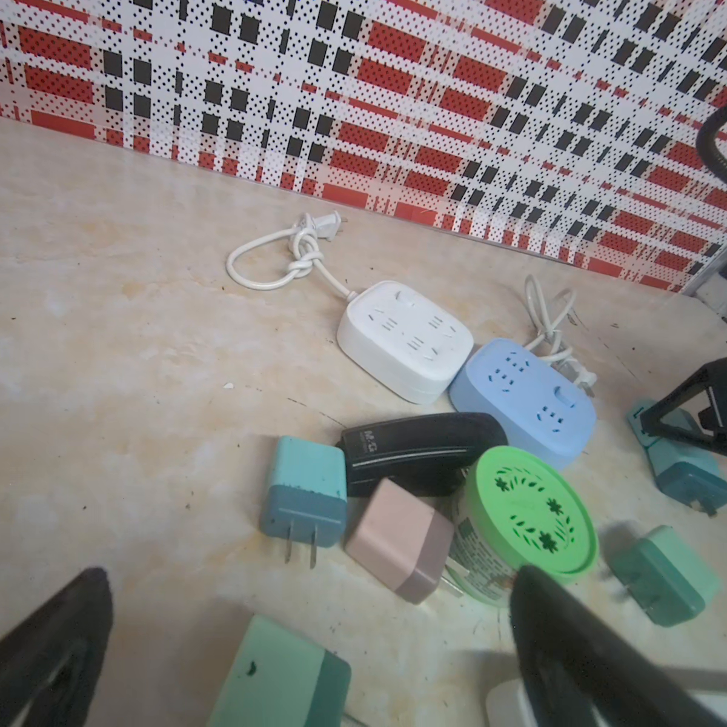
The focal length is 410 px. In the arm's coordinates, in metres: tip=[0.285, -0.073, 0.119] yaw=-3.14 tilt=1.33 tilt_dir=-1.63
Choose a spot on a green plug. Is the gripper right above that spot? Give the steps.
Green plug: at (279, 680)
Where the gripper would land: (243, 694)
Offset right in the image ≈ 0.013 m
Offset up in the image ≈ 0.005 m
Image right, in the arm's axes = (cos(yaw), sin(yaw)) = (cos(-3.14), sin(-3.14)) = (-1.000, -0.002)
Image up, in the arm's axes = (-sin(yaw), cos(yaw)) = (0.002, -1.000)
Move = offset right × image right + offset up × image up = 0.013 × (-1.000, -0.002) + 0.005 × (0.002, -1.000) = (-0.013, -0.005) m
Target = tip + move = (0.285, -0.073) + (-0.013, -0.005) = (0.272, -0.078) m
Length of the move = √((-0.013)² + (-0.005)²) = 0.014 m
Lined up (within 0.02 m)? 0.014 < 0.02, so yes
